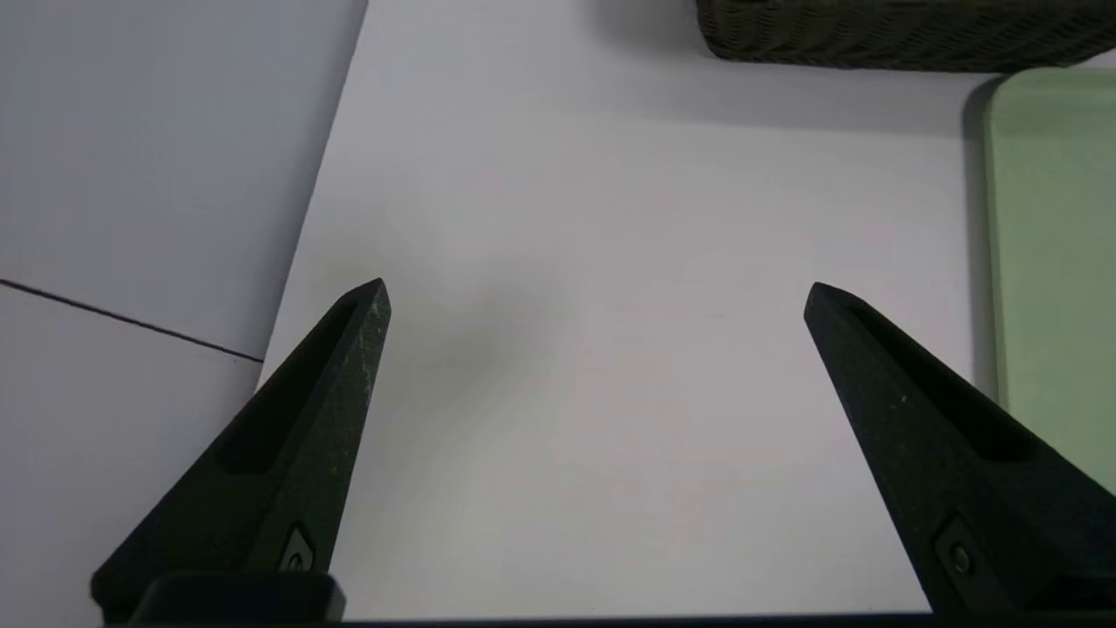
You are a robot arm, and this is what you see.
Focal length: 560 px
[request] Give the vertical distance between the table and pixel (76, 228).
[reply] 13 cm.
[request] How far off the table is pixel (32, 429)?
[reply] 11 cm.
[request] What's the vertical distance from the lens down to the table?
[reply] 33 cm.
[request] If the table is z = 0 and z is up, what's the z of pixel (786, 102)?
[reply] 0 cm.
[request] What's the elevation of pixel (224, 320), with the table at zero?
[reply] 3 cm.
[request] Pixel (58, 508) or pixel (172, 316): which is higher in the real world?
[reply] Pixel (58, 508).
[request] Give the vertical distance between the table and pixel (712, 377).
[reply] 0 cm.
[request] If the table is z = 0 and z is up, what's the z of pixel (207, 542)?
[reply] 26 cm.
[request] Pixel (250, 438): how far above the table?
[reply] 25 cm.
